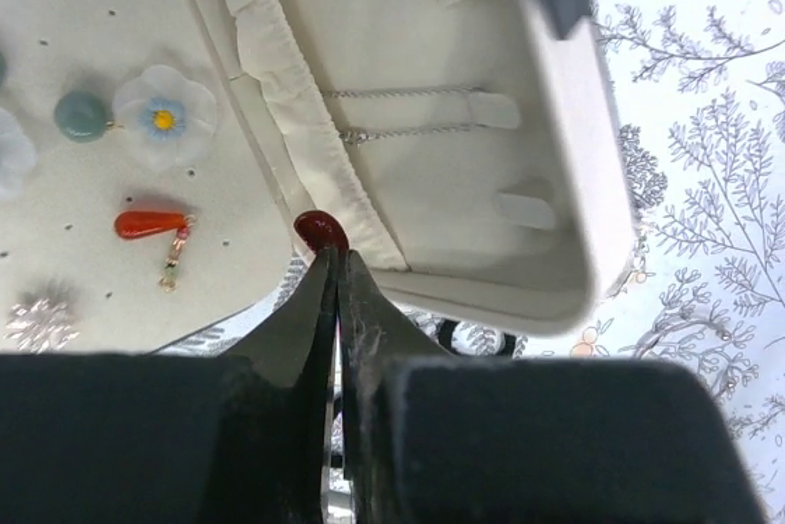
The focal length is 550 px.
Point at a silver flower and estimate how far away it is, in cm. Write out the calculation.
Pixel: (41, 324)
Opposite edges: (7, 336), (71, 316)
Apparent size = √((71 − 7)² + (336 − 316)²) = 67 px
True size ≈ 2.0 cm
Depth = focal length × true size ÷ apparent size = 550 × 2.0 ÷ 67 = 16.4 cm
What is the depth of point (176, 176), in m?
0.170
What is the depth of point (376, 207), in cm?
16.3
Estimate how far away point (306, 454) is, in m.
0.058
